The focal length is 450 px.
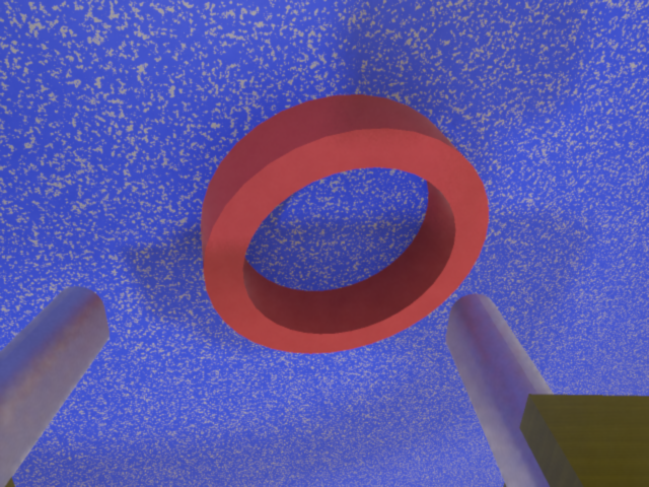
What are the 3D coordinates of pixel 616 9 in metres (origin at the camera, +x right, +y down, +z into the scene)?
(0.094, -0.075, 0.146)

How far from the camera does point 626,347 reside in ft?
1.01

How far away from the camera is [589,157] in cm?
18.6

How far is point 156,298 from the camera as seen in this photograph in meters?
0.18

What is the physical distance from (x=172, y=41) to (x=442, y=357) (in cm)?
21.3

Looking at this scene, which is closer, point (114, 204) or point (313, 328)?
point (114, 204)

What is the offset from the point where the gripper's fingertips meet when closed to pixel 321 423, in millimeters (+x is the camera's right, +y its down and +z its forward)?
(12, 87, 144)

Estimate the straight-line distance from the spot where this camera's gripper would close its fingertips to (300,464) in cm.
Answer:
21.4

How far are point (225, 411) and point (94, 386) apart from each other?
0.07m

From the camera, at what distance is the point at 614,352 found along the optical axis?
309 millimetres

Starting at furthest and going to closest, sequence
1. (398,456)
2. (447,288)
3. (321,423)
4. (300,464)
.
(398,456), (300,464), (321,423), (447,288)

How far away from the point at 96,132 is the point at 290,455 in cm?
23.8

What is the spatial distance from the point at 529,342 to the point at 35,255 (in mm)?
257

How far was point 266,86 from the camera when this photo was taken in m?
0.14

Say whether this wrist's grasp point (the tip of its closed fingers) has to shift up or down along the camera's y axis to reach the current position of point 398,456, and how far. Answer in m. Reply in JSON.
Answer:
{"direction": "down", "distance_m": 0.135}

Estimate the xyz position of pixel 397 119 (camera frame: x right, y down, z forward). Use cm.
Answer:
(2.1, -3.7, 13.4)

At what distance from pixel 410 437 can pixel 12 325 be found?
25.5 cm

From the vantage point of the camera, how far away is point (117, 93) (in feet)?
0.41

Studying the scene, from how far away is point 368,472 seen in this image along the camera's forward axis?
13.45 inches

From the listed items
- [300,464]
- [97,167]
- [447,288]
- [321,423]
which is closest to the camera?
[97,167]

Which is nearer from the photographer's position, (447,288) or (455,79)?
(455,79)

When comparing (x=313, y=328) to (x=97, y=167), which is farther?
(x=313, y=328)

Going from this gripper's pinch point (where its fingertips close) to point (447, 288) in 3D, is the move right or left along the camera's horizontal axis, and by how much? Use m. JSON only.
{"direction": "right", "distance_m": 0.062}

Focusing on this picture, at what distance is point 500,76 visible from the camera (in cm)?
15.2

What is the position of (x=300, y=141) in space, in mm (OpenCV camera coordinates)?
(-7, -28, 125)

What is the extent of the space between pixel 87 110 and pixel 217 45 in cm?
4.1

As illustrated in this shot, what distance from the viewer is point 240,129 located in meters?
0.14
